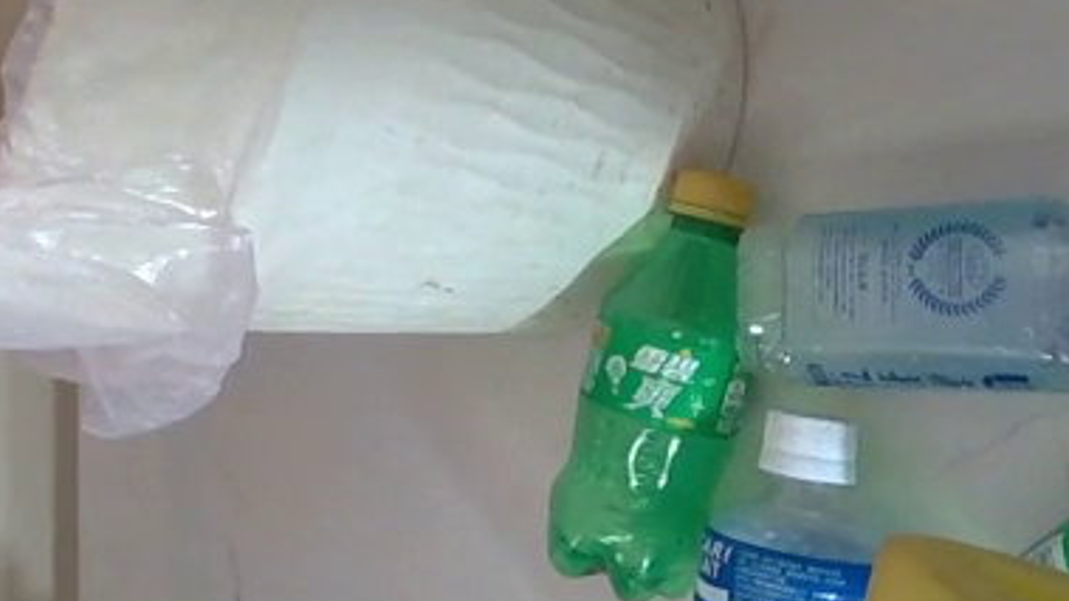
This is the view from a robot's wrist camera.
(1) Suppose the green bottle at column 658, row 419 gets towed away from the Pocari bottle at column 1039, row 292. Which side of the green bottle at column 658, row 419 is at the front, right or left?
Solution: left
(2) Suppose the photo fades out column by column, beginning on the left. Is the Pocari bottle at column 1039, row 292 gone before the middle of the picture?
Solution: no
